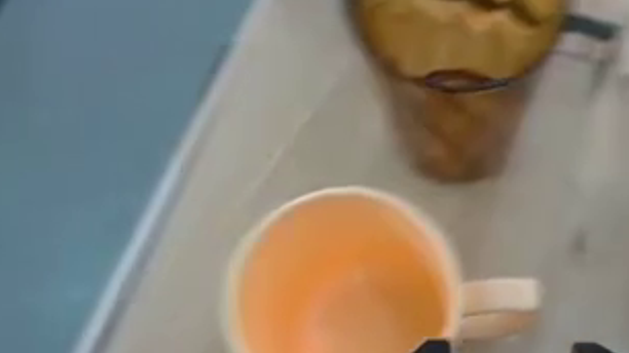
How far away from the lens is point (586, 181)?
1.601 feet

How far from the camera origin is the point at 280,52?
40.2 cm

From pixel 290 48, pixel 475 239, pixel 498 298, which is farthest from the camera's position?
pixel 290 48

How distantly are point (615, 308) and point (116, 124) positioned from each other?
1295 millimetres

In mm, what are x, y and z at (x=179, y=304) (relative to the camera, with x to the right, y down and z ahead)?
(-66, 65, 348)

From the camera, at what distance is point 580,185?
487mm

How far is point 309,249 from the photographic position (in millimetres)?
281

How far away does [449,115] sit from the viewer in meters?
0.27

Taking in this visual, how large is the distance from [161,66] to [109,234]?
15.88 inches

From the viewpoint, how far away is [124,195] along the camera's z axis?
4.827 ft

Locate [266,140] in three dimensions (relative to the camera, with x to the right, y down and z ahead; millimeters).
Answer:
(-24, -19, 379)

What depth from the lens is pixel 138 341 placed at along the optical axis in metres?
0.34

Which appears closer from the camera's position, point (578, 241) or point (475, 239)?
point (475, 239)

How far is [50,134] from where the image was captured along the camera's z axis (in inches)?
62.37

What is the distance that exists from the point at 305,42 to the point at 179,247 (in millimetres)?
137

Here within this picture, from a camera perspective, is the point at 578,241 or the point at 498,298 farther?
the point at 578,241

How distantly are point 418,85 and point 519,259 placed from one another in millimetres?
122

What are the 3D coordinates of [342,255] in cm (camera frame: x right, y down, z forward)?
(1.2, 3.4, 29.0)

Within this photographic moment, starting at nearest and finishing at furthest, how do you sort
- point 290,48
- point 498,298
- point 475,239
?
1. point 498,298
2. point 475,239
3. point 290,48

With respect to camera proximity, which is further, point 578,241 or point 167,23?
point 167,23

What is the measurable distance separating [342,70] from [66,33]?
145.2 centimetres

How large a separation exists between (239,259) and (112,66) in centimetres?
146.2

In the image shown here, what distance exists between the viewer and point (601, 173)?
1.601 feet
